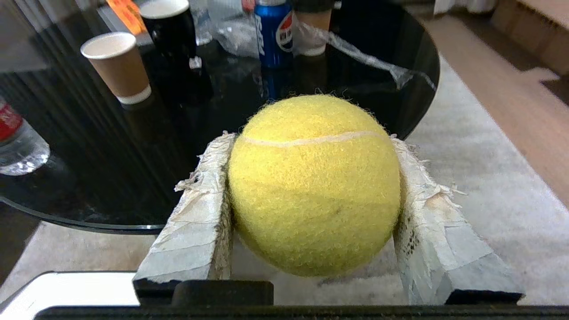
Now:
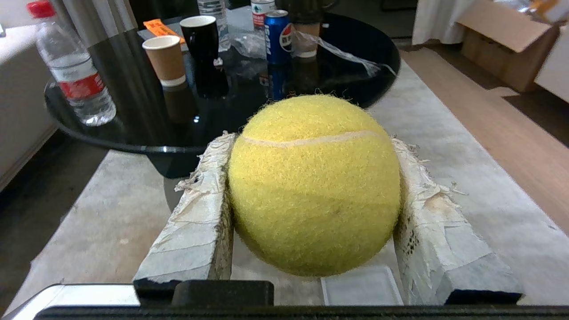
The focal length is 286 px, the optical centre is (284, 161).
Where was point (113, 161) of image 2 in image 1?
hidden
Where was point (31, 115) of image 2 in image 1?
out of view
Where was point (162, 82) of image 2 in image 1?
[120, 99]
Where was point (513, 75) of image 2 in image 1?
[554, 53]
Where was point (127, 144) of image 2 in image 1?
[57, 214]
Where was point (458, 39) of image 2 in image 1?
[490, 6]
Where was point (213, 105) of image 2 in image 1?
[184, 139]
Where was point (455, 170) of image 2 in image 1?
[484, 180]
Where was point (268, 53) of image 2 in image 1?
[261, 53]
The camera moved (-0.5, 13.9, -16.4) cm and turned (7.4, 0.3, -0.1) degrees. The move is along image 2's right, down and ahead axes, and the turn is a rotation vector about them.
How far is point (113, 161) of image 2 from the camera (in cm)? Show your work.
Same point in image 1: hidden, so can't triangulate
Depth by eye ≈ 115.5 cm
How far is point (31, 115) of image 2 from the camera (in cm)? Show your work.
Same point in image 1: out of view, so can't triangulate
Depth by eye ≈ 96.6 cm
